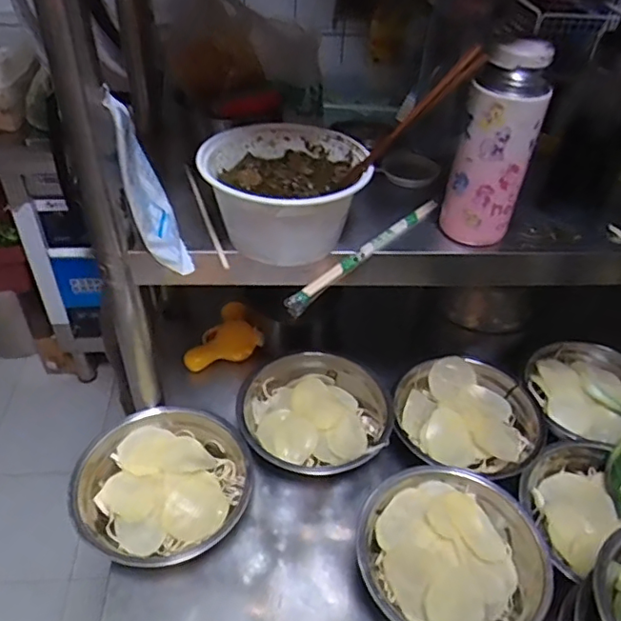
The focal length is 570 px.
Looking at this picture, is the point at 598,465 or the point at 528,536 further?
the point at 598,465

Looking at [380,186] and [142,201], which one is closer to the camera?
[142,201]

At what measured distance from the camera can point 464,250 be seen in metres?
0.584

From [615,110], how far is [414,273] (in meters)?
0.273

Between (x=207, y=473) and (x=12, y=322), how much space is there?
1.605 meters

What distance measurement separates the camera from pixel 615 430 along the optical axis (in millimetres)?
715

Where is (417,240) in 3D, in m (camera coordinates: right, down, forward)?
(0.110, -0.072, 0.587)

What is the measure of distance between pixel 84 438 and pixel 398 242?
1352 mm

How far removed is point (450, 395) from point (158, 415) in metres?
0.374

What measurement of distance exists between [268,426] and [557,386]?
38.4cm

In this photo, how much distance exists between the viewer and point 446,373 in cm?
78.2

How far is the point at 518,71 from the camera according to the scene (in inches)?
18.80

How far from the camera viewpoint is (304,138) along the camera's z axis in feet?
1.965

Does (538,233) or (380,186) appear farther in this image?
(380,186)

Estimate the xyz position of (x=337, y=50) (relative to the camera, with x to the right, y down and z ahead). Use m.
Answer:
(0.077, -0.741, 1.633)

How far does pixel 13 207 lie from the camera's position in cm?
139.7

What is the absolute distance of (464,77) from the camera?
492 mm

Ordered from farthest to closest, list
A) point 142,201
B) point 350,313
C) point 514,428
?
1. point 350,313
2. point 514,428
3. point 142,201

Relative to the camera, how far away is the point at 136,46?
0.680 metres

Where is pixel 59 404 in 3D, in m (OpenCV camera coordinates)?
(-0.756, 0.283, 1.724)

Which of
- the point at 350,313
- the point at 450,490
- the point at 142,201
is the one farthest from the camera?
the point at 350,313

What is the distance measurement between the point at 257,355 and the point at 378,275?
32.6 cm

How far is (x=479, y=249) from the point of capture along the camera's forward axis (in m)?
0.583
